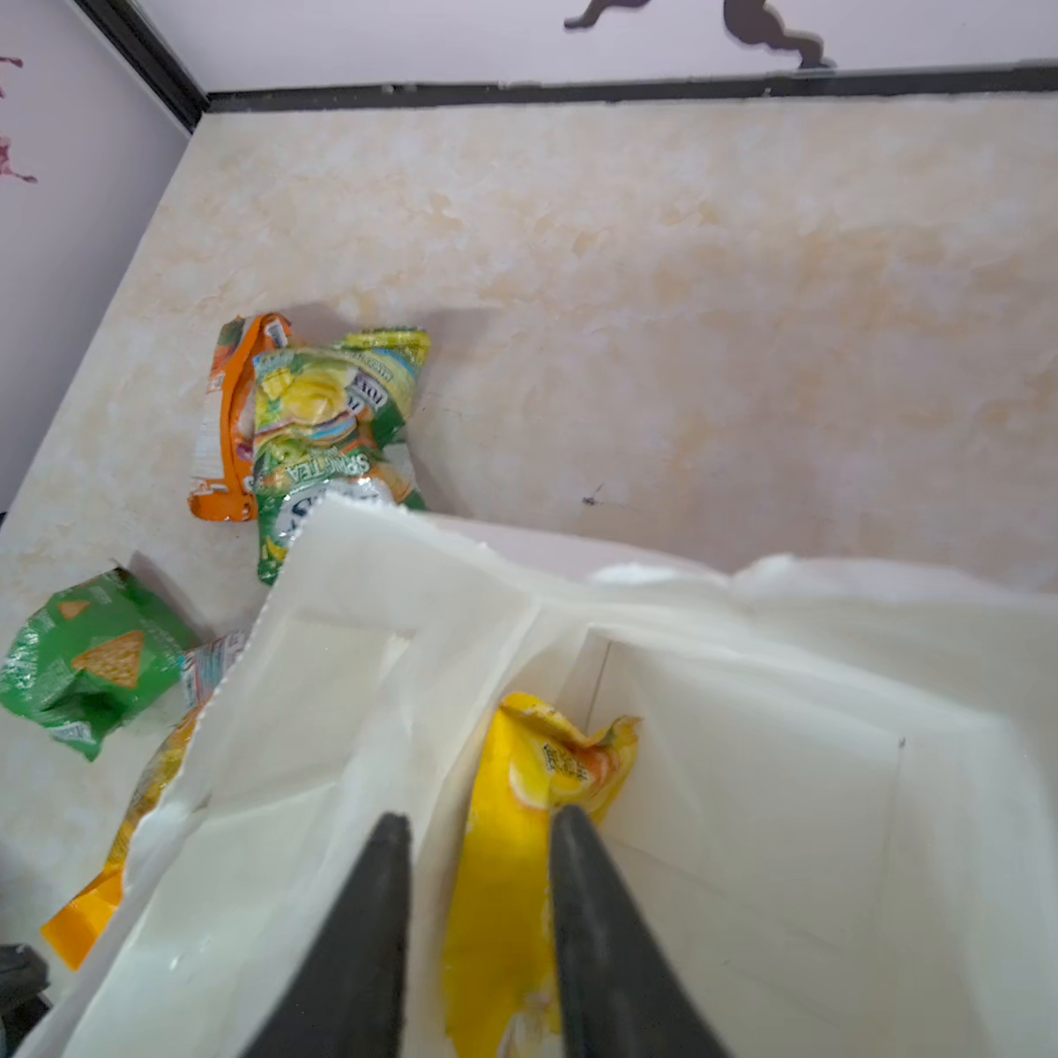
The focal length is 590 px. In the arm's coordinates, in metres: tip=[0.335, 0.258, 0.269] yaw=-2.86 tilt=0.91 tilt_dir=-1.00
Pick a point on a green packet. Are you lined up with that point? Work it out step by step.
Green packet: at (99, 648)
Where the gripper would land if it went straight down: (635, 784)
Gap right in the picture ≈ -0.341 m
Gap up in the picture ≈ 0.079 m
Picture right, in the arm's axes = (cos(yaw), sin(yaw)) = (cos(-2.86), sin(-2.86)) = (-0.961, -0.278)
Picture up, in the arm's axes = (-sin(yaw), cos(yaw)) = (0.278, -0.961)
Move = gap right × picture right + gap up × picture up = -0.341 × (-0.961, -0.278) + 0.079 × (0.278, -0.961) = (0.350, 0.019) m
New position = tip + move = (0.335, 0.258) + (0.350, 0.019) = (0.685, 0.277) m
Distance to move = √(0.350² + 0.019²) = 0.351 m
Lined up (within 0.02 m)? 0.351 ≥ 0.02, so no
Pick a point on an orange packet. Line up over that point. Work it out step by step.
Orange packet: at (222, 465)
Where the gripper would land if it went straight down: (635, 784)
Gap right in the picture ≈ -0.277 m
Gap up in the picture ≈ 0.205 m
Picture right, in the arm's axes = (cos(yaw), sin(yaw)) = (cos(-2.86), sin(-2.86)) = (-0.961, -0.278)
Picture up, in the arm's axes = (-sin(yaw), cos(yaw)) = (0.278, -0.961)
Move = gap right × picture right + gap up × picture up = -0.277 × (-0.961, -0.278) + 0.205 × (0.278, -0.961) = (0.323, -0.120) m
New position = tip + move = (0.335, 0.258) + (0.323, -0.120) = (0.658, 0.138) m
Distance to move = √(0.323² + (-0.120)²) = 0.345 m
Lined up to begin with (within 0.02 m)? 0.345 ≥ 0.02, so no
